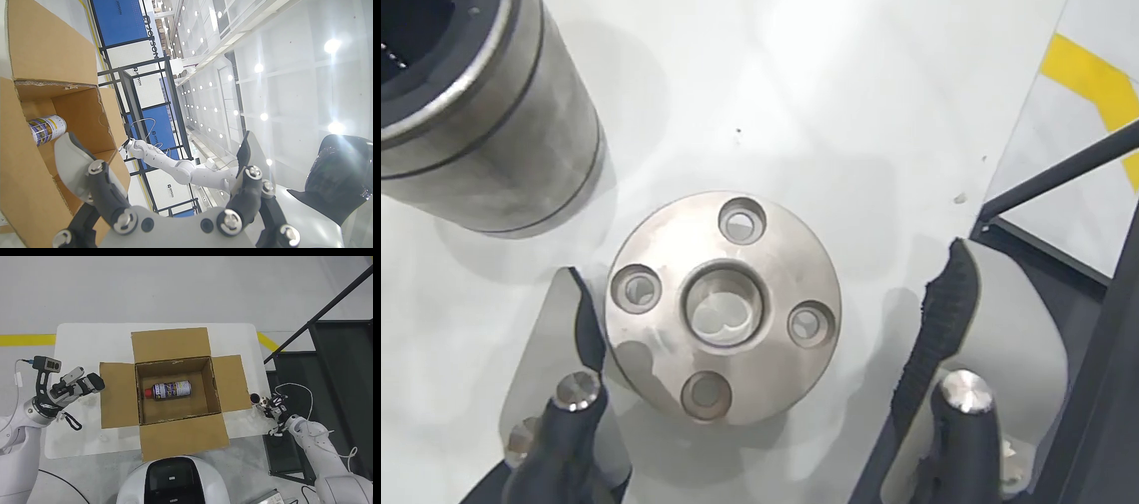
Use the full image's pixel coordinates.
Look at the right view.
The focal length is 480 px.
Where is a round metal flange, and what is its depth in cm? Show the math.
Pixel: (723, 310)
Endpoints: (608, 281), (836, 335)
Span in pixels = √((836 − 608)² + (335 − 281)²) = 234 px
True span ≈ 5.4 cm
Depth = focal length × true span ÷ span in pixels = 480 × 5.4 ÷ 234 = 11.1 cm
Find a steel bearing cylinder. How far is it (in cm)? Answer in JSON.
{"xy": [398, 50], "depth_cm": 10.1}
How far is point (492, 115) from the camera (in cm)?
7.6
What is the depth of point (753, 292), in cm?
11.3
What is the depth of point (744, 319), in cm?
11.3
